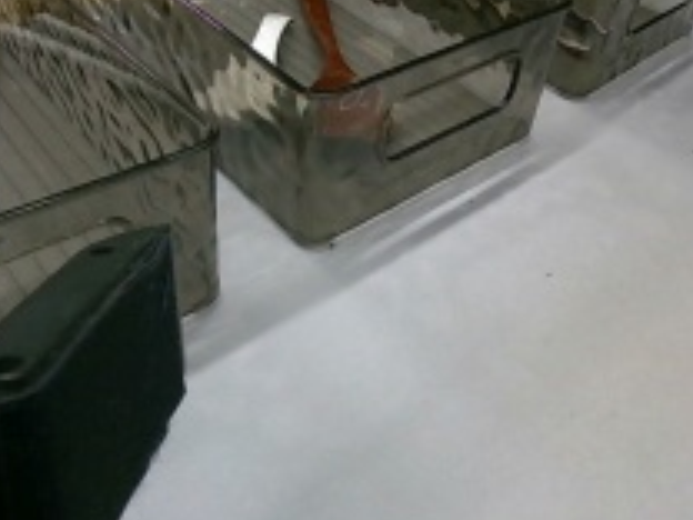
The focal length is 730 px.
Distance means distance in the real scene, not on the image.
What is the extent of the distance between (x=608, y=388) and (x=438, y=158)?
0.401ft

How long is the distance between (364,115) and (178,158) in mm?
76

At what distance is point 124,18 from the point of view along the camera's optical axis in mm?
343

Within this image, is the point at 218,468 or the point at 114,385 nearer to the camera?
the point at 114,385

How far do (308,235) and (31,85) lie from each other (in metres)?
0.176

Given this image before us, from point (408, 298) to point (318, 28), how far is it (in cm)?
19.8

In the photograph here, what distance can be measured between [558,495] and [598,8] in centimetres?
24.9

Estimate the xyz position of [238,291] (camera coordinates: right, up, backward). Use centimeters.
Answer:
(-4.1, -1.2, -28.5)

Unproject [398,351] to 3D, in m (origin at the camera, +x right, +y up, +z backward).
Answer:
(0.020, -0.034, -0.269)

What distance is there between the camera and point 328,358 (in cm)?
26.6

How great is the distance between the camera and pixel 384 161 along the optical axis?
0.295 metres

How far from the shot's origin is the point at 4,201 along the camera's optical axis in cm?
31.0

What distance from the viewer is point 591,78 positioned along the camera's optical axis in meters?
0.391

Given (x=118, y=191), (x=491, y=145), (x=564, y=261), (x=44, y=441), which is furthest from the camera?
(x=491, y=145)

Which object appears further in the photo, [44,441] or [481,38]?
[481,38]

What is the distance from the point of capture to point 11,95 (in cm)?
36.1

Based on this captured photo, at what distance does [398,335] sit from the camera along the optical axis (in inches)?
10.83

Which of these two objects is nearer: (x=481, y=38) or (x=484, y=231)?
(x=481, y=38)

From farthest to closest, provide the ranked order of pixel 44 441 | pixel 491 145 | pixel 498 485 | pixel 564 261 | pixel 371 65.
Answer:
pixel 371 65
pixel 491 145
pixel 564 261
pixel 498 485
pixel 44 441

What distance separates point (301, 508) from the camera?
226 mm

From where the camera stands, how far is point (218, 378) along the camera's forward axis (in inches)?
10.12

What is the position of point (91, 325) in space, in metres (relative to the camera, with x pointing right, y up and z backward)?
(-0.026, -0.006, -0.075)

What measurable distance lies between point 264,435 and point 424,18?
25.8cm
